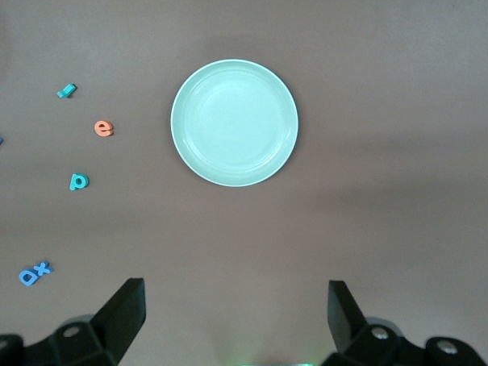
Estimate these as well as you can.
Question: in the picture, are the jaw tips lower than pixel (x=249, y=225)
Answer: Yes.

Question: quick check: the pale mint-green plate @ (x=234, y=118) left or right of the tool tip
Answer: Left, as far as I can tell.

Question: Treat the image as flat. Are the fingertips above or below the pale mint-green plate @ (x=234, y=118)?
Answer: The fingertips appear below the pale mint-green plate @ (x=234, y=118) in the image.

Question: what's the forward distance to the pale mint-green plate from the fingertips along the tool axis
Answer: I'd say 356 mm.

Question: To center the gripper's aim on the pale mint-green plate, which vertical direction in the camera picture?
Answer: Up from the camera's view.

